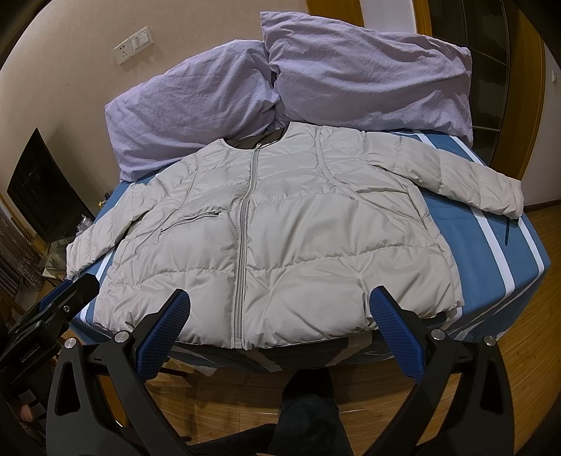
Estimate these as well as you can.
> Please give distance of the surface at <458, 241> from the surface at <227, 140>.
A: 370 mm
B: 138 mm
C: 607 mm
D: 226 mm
C
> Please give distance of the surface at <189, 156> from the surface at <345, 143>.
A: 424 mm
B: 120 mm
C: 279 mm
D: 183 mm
A
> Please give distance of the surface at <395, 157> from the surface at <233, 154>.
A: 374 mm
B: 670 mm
A
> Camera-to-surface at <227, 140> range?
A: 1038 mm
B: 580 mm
B
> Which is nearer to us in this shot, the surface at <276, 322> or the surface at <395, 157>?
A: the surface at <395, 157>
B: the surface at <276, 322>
B
